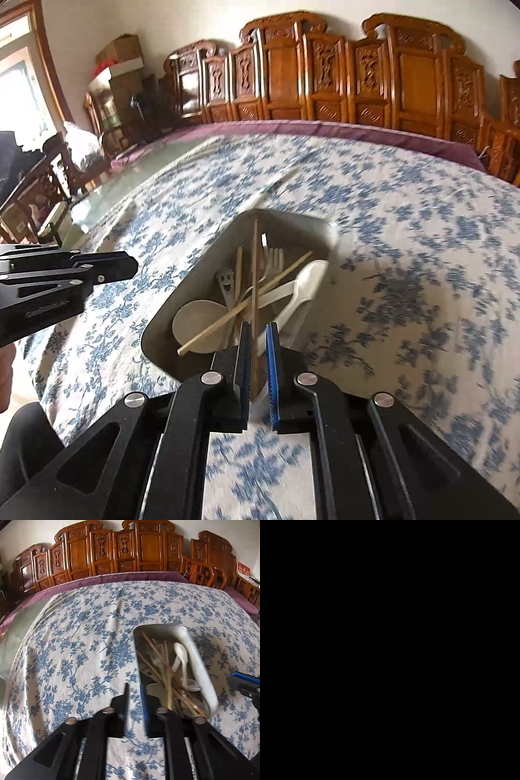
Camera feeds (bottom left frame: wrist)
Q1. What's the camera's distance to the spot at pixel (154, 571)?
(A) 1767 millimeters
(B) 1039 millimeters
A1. B

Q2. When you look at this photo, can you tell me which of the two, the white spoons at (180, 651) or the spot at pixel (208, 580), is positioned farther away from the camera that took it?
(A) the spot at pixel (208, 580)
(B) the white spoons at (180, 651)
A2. A

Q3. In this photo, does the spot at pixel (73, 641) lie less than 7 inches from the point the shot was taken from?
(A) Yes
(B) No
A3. B

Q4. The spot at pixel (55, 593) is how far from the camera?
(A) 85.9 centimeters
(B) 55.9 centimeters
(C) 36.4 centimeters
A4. A

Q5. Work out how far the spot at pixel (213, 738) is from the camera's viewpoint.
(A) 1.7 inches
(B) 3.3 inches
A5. A

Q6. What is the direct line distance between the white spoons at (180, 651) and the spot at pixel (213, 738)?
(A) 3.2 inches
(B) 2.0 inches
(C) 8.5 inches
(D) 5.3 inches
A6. C

